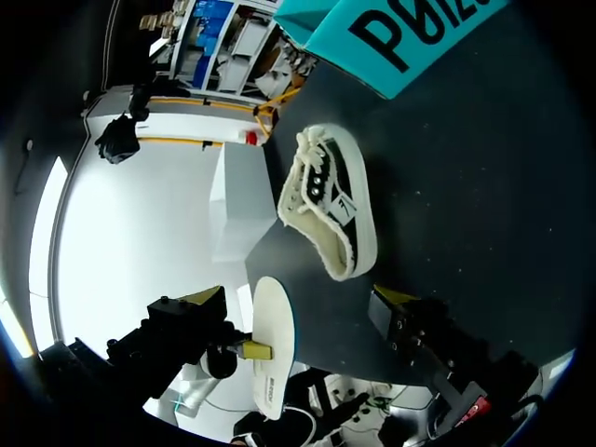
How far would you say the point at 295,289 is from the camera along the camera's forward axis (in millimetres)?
455

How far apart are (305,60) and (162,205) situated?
1.806 meters

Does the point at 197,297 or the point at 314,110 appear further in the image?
the point at 314,110

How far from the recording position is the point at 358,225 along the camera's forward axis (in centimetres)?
25.4

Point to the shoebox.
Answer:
(410, 38)

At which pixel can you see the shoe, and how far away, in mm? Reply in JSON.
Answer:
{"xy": [331, 199], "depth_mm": 253}

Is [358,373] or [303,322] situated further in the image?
[303,322]

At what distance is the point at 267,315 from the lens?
241mm

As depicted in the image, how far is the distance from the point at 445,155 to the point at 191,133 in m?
2.504

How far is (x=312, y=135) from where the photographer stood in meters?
0.305

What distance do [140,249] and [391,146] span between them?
1.816 meters

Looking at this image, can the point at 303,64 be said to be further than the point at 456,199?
Yes

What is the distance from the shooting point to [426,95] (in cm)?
17.8

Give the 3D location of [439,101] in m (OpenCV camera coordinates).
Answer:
(0.175, -0.149, 0.164)

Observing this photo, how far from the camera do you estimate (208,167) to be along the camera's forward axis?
74.85 inches

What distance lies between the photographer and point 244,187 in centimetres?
53.4

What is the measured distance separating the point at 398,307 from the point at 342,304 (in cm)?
26.6

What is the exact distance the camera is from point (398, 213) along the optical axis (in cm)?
23.5

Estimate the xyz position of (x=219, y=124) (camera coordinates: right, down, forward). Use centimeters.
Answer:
(-93.9, -114.3, 198.1)
